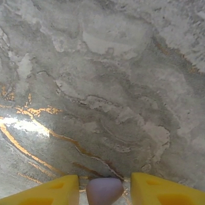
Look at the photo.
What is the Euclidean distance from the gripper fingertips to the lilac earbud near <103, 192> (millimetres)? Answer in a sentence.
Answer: The gap from the gripper tips to the lilac earbud near <103, 192> is around 8 millimetres.
